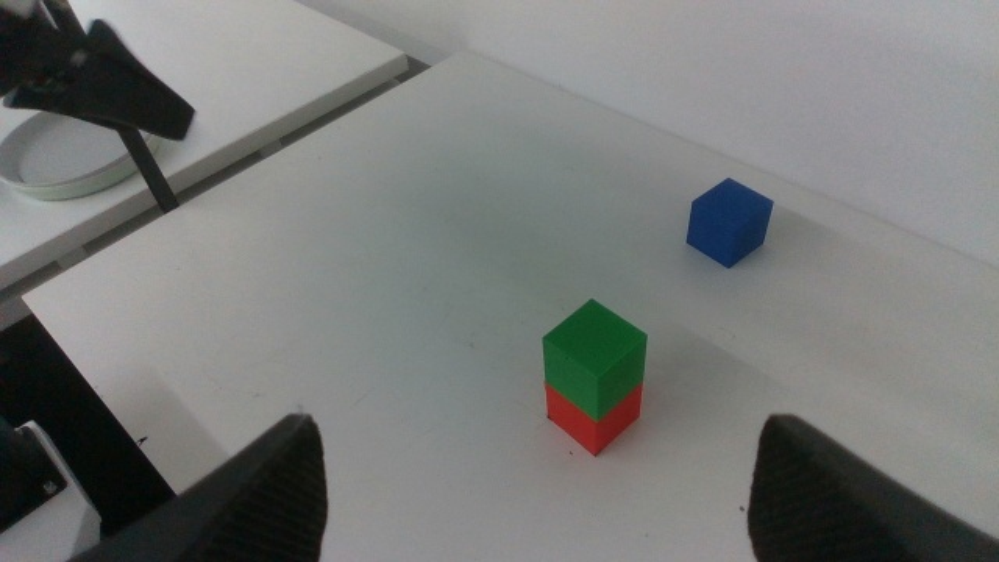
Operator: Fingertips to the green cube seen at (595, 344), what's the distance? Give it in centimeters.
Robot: Around 34.4 cm
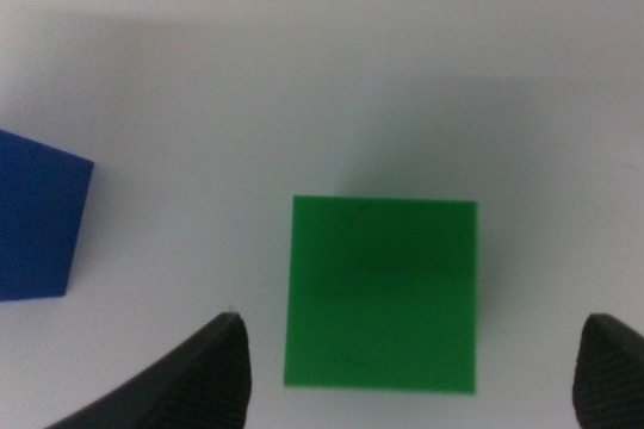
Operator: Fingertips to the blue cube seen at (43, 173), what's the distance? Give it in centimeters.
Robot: Around 12.9 cm
